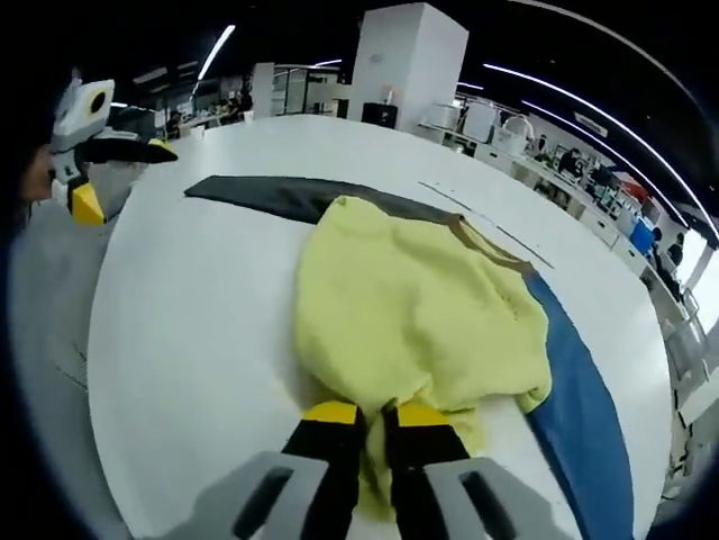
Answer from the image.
Question: What distance separates the spot at x=357, y=102 from the camera?
Answer: The camera depth at the spot at x=357, y=102 is 240 cm.

Question: How far do you reckon the spot at x=487, y=272 is from the spot at x=287, y=171?
Answer: A string stretched from the spot at x=487, y=272 to the spot at x=287, y=171 would measure 39 cm.

Question: Check whether the yellow garment seen at x=410, y=309 lies at a greater depth than the spot at x=549, y=284. Write 1 for yes and 0 for no.
Answer: 0

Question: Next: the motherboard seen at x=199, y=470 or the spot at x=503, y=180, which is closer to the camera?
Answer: I can't spot any motherboard.

